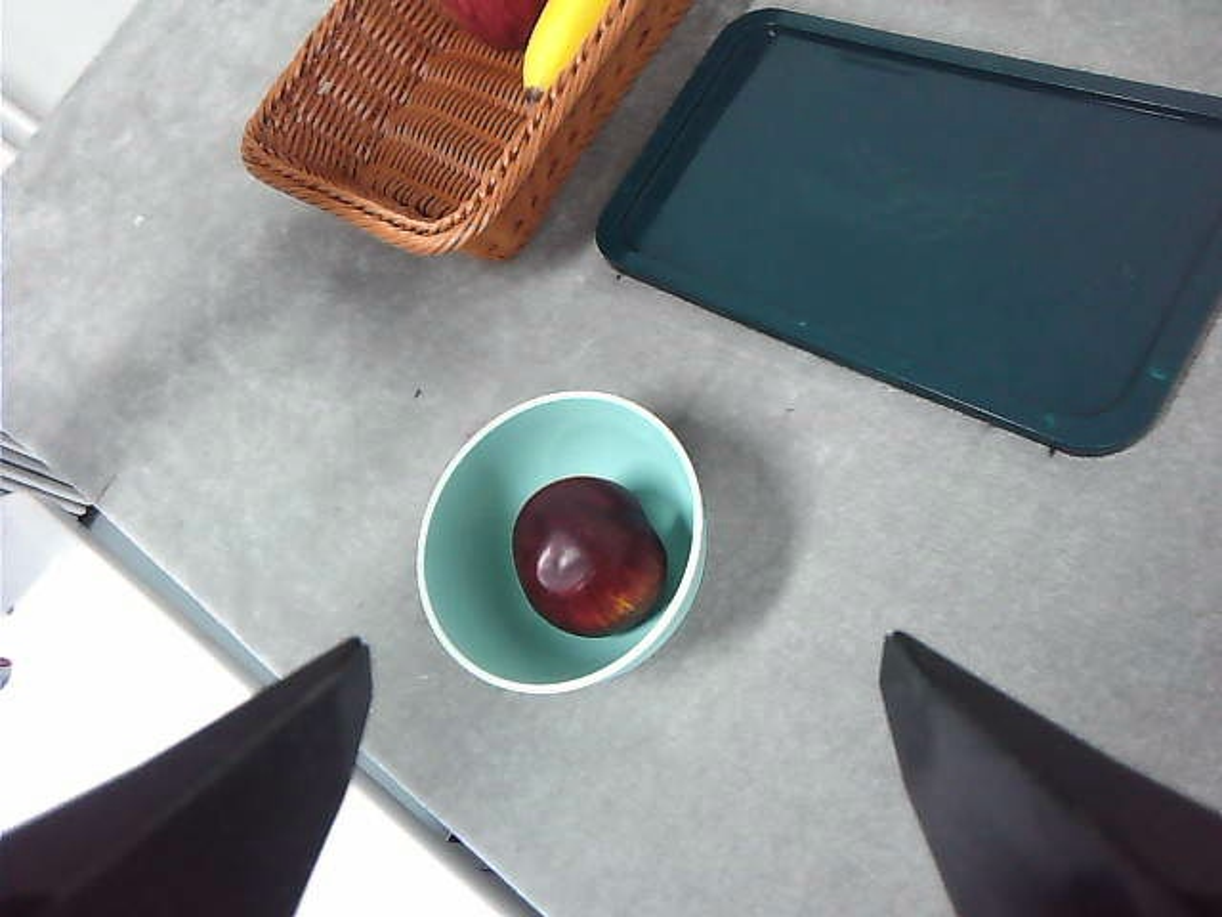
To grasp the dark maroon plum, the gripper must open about 6.0 cm.
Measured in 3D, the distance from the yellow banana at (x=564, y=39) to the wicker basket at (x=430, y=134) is 11.5 cm.
